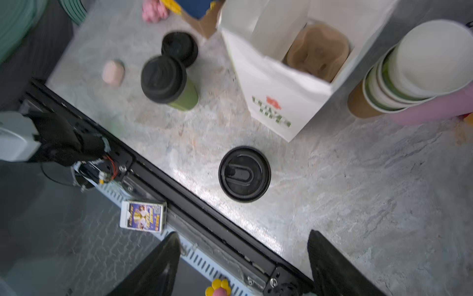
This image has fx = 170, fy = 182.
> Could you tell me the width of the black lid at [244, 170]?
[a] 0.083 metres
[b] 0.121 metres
[a] 0.083 metres
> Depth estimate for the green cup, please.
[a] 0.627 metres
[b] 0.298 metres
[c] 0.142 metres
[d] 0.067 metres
[b] 0.298 metres
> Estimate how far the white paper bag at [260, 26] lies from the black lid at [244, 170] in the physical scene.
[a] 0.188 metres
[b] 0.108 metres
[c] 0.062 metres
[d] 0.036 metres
[a] 0.188 metres
